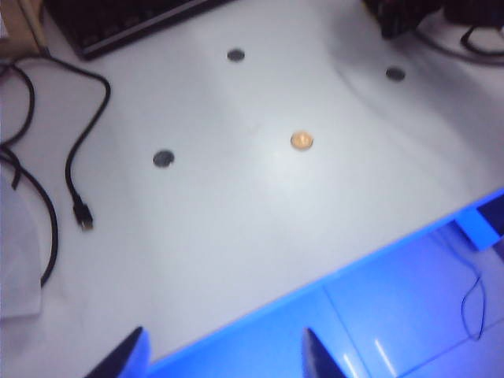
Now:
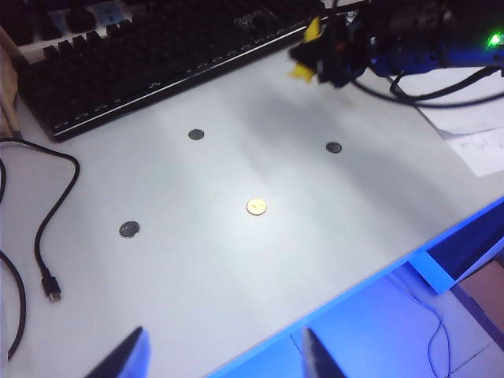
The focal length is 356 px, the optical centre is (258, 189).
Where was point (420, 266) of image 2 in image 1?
[466, 222]
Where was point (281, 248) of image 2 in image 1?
[328, 187]
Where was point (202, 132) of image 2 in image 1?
[243, 53]
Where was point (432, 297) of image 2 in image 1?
[472, 253]
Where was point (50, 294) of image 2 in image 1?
[81, 222]
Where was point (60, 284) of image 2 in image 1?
[92, 213]
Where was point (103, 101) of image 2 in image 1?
[134, 13]
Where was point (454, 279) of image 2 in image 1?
[499, 236]
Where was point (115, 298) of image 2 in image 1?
[148, 229]
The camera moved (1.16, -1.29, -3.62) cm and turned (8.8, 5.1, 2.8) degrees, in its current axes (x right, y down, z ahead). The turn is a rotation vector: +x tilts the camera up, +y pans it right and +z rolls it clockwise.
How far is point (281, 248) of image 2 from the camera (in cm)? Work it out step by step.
Match in image 1: (328, 187)
Lens distortion: small
Corrected for the turn = (328, 187) rotated by (-8.8, -5.1, -2.8) degrees = (297, 239)
Disparity in x = 297 - 281 = 16 px
Pixels from centre = 297 - 258 = 39 px
Depth = (focal length * move right - pixels from centre * move ahead) / disparity = (356 * 1.16 - 39 * (-3.62)) / 16 = (412.96 - (-141.18)) / 16 = 554.14 / 16 = 34.6 cm
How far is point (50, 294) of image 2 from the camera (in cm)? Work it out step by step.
Match in image 1: (81, 222)
Lens distortion: small
Corrected for the turn = (81, 222) rotated by (-8.8, -5.1, -2.8) degrees = (37, 292)
Disparity in x = 37 - 50 = -13 px
Pixels from centre = 37 - 258 = -221 px
Depth = (focal length * move right - pixels from centre * move ahead) / disparity = (356 * 1.16 - (-221) * (-3.62)) / (-13) = (412.96 - 800.02) / (-13) = -387.06 / (-13) = 29.8 cm
